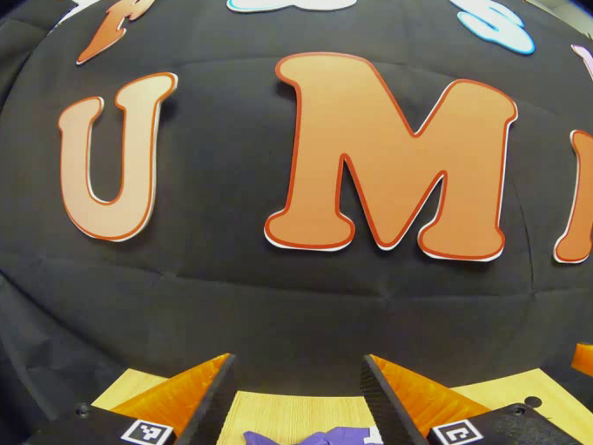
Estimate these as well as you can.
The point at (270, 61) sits 0.34 meters from the camera.
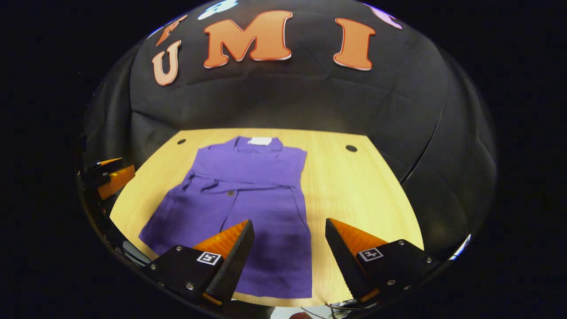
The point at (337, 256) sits 0.10 meters from the camera.
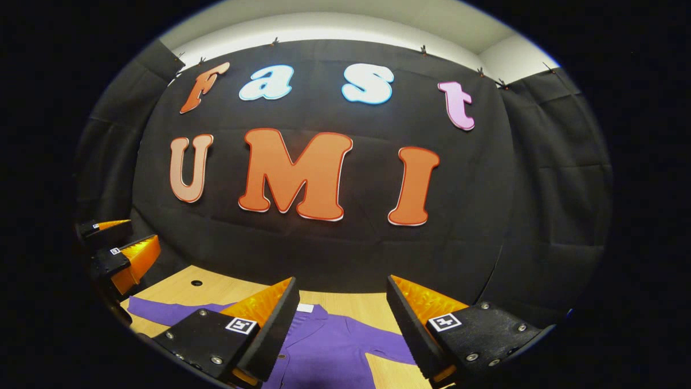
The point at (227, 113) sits 0.54 meters from the camera.
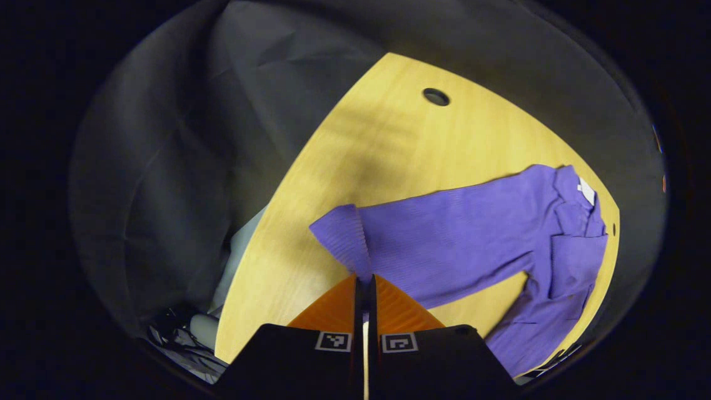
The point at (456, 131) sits 0.28 meters from the camera.
